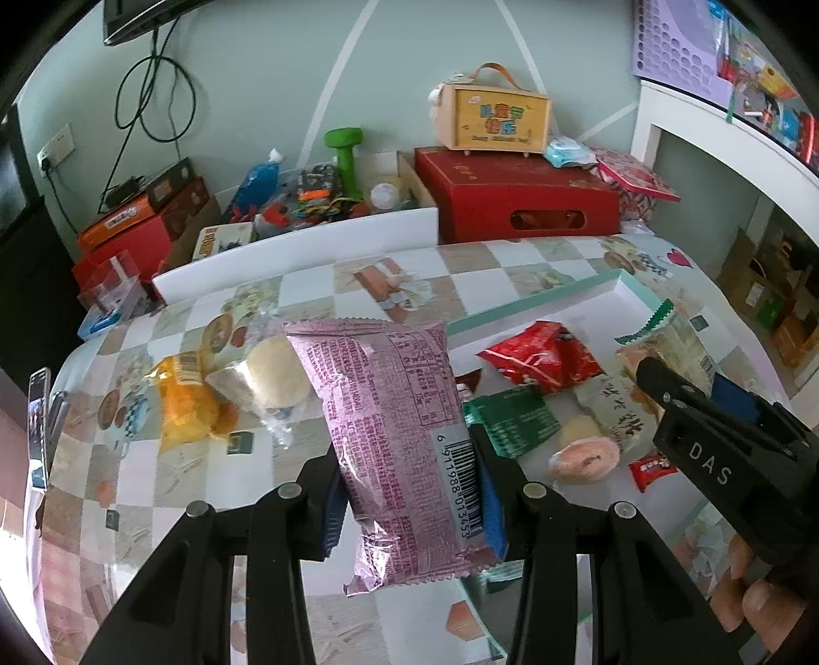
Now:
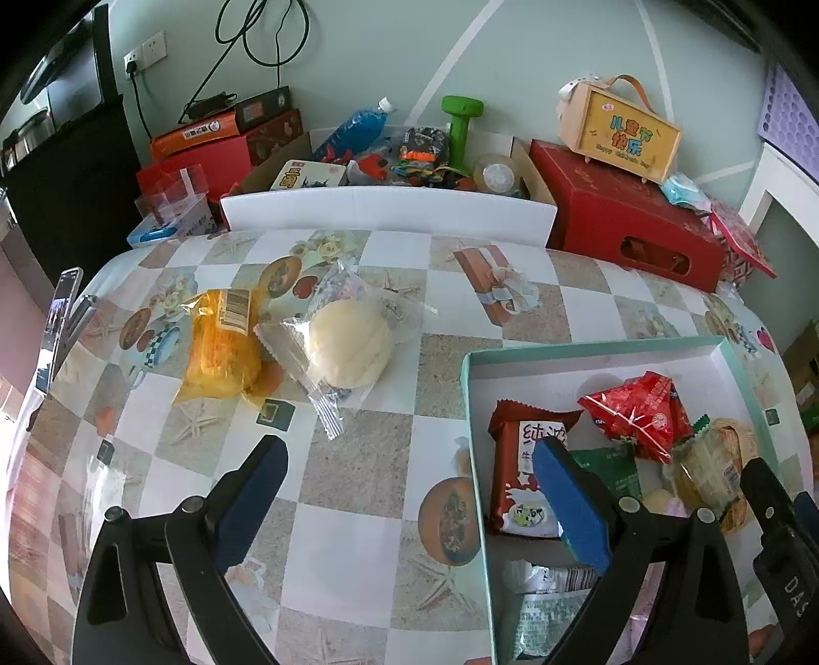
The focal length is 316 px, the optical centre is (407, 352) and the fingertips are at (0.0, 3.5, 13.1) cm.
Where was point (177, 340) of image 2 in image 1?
[148, 408]
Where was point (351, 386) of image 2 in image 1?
[291, 403]
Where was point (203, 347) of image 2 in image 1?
[171, 403]
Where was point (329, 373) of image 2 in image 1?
[270, 395]
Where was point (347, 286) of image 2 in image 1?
[270, 326]
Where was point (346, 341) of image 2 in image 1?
[277, 367]
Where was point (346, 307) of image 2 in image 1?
[272, 342]
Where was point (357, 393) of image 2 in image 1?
[297, 408]
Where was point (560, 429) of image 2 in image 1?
[462, 389]
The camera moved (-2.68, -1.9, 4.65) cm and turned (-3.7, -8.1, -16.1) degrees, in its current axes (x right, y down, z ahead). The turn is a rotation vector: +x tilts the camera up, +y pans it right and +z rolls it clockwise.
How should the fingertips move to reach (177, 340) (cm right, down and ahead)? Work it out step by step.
Match in image 1: (148, 408)
Lens distortion: too large to triangulate
Depth by eye: about 22.6 cm
Right of the camera: about -20.5 cm
Down from the camera: about -1.0 cm
Offset = (right, down, depth) - fingertips = (-20.5, -1.0, 22.6) - (0.0, 3.5, 13.1) = (-20.5, -4.5, 9.5) cm
Between the fingers? no
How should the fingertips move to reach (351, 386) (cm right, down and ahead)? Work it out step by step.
Match in image 1: (291, 403)
Lens distortion: small
Without the rotation = (291, 403) rotated by (3.7, 8.1, 16.1) degrees = (333, 354)
Parallax in y = 354 - 386 = -32 px
Pixels from centre = 354 - 352 = 2 px
Depth = (focal length * move down - pixels from centre * move ahead) / parallax = (316 * (-1.9) - 2 * 4.65) / (-32) = (-600.4 - 9.3) / (-32) = -609.7 / (-32) = 19.1 cm
Right of the camera = (x - centre x) * depth / focal length = (351 - 407) * 19.1 / 316 = -3.4 cm
Down from the camera = (y - centre y) * depth / focal length = (386 - 352) * 19.1 / 316 = 2.1 cm
Offset = (right, down, depth) - fingertips = (-3.4, 2.1, 19.1) - (0.0, 3.5, 13.1) = (-3.4, -1.4, 6.0) cm
Between the fingers? no
